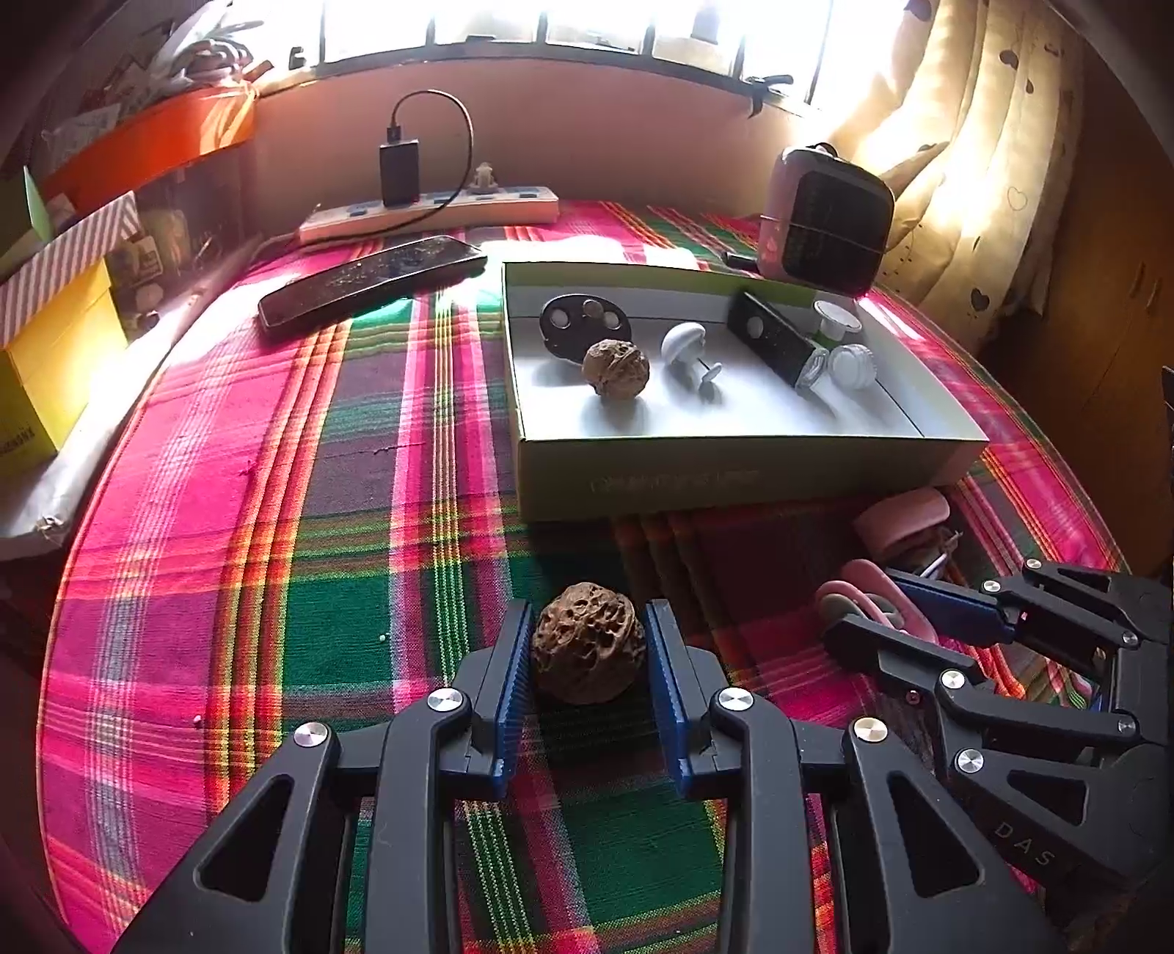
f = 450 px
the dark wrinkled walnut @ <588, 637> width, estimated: 1.1 inches
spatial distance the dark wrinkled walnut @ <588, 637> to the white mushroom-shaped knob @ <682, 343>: 6.0 inches
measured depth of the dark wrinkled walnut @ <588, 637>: 4.0 inches
